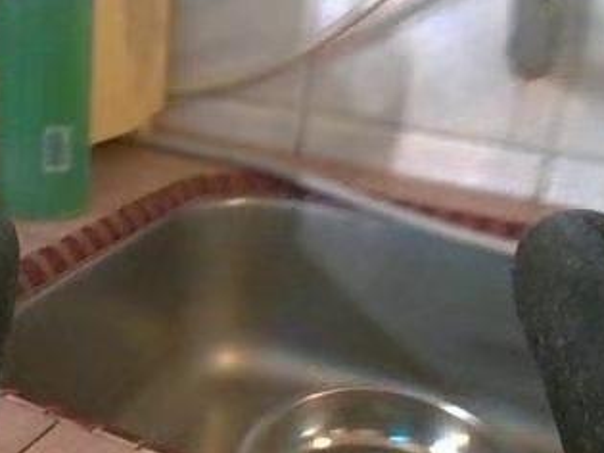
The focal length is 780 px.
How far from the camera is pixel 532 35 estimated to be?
508mm

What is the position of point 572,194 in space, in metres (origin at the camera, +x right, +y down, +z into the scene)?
(0.195, -0.024, 0.599)

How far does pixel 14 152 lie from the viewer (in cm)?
43.3

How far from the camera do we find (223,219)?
557 millimetres

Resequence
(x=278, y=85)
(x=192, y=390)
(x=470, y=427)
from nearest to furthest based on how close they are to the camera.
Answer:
(x=470, y=427) → (x=192, y=390) → (x=278, y=85)

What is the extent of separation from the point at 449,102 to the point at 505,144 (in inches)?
2.03

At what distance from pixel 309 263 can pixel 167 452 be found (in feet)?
1.050

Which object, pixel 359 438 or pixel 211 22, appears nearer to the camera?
pixel 359 438

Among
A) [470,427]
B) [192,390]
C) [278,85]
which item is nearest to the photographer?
[470,427]

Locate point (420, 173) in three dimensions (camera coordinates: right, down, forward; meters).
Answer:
(0.091, -0.042, 0.628)

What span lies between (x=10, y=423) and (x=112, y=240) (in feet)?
0.655

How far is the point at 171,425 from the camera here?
0.525 m

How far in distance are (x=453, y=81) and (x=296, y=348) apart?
232mm

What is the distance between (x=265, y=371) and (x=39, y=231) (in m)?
0.222

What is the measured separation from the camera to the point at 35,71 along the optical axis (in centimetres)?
41.6

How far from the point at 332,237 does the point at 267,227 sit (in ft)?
0.156

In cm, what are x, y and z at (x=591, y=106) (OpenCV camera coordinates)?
(20.2, -8.6, 57.9)

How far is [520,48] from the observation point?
513 millimetres

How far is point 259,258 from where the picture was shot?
22.66 inches

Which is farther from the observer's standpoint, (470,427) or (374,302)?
(374,302)

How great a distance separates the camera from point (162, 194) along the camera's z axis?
0.525 m

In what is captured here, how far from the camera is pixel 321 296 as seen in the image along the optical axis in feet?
1.915

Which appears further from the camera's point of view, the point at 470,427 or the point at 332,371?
the point at 332,371
